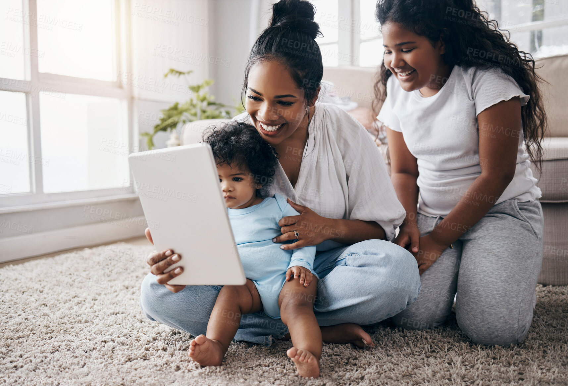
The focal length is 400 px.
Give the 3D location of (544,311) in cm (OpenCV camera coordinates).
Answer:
(80, 36, 123)

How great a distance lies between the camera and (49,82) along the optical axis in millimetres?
2195

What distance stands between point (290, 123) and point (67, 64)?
1.96m

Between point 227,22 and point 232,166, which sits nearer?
point 232,166

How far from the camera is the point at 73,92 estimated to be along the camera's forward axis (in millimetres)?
2342

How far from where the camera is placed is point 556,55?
6.59 feet

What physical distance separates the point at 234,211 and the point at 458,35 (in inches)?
31.2

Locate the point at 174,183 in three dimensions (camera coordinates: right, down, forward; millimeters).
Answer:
(-218, -19, 792)

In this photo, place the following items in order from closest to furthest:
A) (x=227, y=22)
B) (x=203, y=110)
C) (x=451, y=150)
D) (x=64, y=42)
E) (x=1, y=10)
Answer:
1. (x=451, y=150)
2. (x=1, y=10)
3. (x=64, y=42)
4. (x=203, y=110)
5. (x=227, y=22)

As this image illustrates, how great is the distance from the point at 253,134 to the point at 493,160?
0.65 metres

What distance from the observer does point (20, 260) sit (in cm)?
196

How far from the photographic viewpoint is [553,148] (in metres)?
1.48

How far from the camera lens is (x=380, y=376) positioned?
836 millimetres

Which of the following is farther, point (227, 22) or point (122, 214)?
point (227, 22)

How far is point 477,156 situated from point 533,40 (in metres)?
1.90

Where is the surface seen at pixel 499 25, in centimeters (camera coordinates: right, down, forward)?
(142, -110, 262)

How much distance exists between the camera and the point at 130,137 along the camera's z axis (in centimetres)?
273

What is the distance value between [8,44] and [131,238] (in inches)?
48.7

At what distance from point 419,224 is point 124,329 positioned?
95 cm

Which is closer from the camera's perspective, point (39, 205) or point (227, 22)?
point (39, 205)

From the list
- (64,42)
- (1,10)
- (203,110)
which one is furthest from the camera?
(203,110)

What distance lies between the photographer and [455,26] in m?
1.11

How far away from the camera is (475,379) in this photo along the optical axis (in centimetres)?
83
